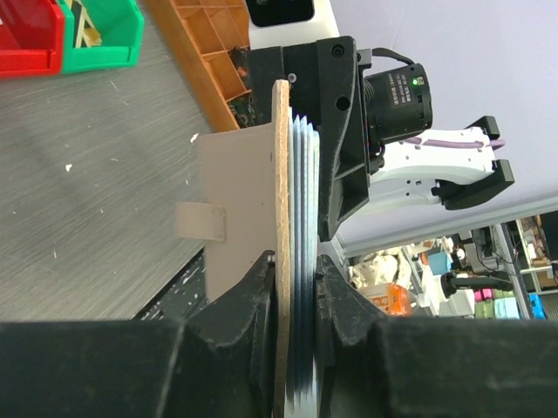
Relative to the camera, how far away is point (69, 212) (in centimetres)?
44.2

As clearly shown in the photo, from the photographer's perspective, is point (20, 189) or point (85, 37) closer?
point (20, 189)

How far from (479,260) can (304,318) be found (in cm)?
106.4

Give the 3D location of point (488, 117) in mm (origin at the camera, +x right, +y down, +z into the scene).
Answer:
(265, -115, 460)

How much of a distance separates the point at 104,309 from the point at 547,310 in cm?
537.1

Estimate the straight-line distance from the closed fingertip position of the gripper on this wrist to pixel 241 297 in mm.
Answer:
56

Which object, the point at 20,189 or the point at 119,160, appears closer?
the point at 20,189

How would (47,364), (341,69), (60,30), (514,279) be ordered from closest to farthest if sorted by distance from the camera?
1. (47,364)
2. (341,69)
3. (60,30)
4. (514,279)

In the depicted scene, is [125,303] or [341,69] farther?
[125,303]

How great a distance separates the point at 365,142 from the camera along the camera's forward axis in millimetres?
241

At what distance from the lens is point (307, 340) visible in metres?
0.112

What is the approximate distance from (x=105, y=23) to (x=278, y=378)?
574 mm

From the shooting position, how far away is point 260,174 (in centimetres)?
18.0

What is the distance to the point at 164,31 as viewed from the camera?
0.649m

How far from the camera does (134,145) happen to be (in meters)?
0.542

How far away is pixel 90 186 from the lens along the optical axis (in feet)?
1.548

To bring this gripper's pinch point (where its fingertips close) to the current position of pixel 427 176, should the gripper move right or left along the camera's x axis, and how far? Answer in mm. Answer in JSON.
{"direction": "right", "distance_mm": 171}

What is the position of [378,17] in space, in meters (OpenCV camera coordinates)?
(0.202, -0.386, 0.748)

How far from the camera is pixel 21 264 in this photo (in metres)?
0.388

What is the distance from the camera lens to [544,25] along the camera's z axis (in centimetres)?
64.8

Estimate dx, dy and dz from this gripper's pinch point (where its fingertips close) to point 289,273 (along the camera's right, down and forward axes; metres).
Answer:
(-0.003, 0.000, -0.038)

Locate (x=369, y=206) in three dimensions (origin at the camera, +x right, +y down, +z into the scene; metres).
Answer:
(0.138, -0.003, 0.567)

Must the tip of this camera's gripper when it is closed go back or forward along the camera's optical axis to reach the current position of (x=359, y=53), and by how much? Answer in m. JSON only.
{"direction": "forward", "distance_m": 0.081}

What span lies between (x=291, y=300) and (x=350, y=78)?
0.140 meters

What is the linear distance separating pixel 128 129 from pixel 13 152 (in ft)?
0.519

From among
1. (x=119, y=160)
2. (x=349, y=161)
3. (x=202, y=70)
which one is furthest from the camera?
(x=202, y=70)

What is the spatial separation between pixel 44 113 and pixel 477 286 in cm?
147.4
